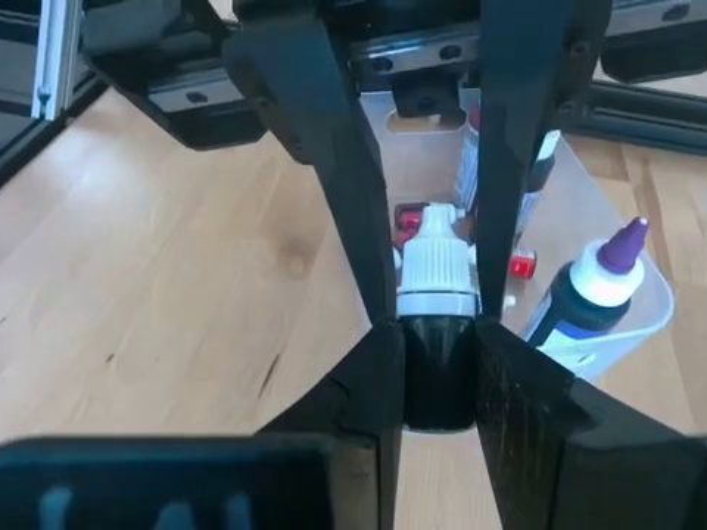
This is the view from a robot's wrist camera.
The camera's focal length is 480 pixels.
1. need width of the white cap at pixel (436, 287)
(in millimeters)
Approx. 14 mm.
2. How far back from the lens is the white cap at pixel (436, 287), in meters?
Approx. 0.100 m.
